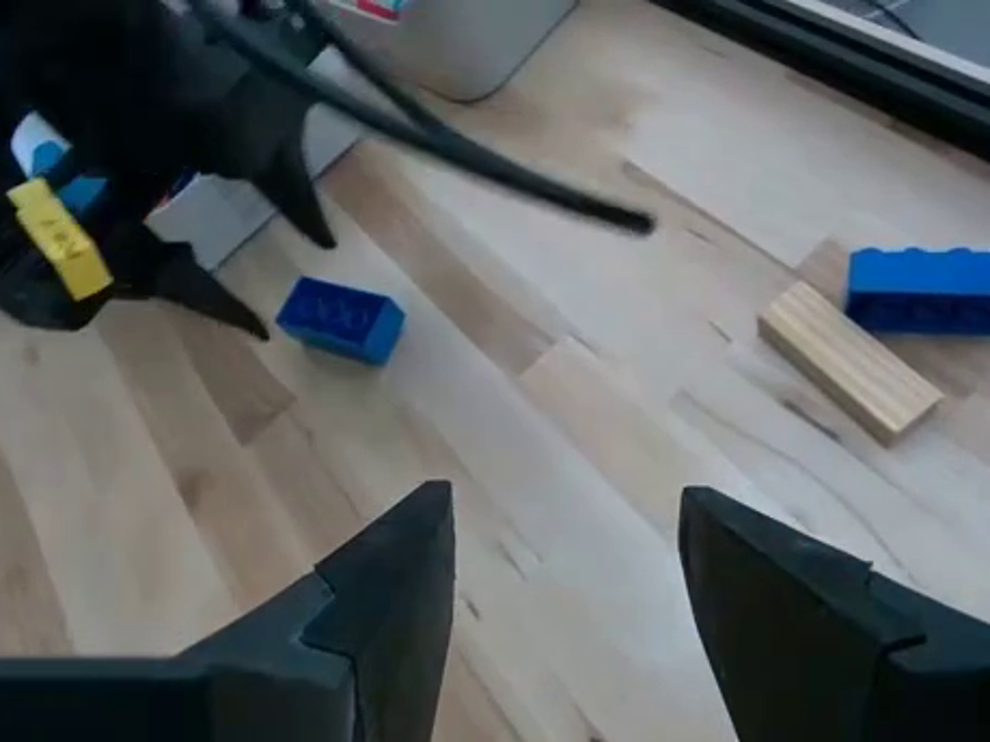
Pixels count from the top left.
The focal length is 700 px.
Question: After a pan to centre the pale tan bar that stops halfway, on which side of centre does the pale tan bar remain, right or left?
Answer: right

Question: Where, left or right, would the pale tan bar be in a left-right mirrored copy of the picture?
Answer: left

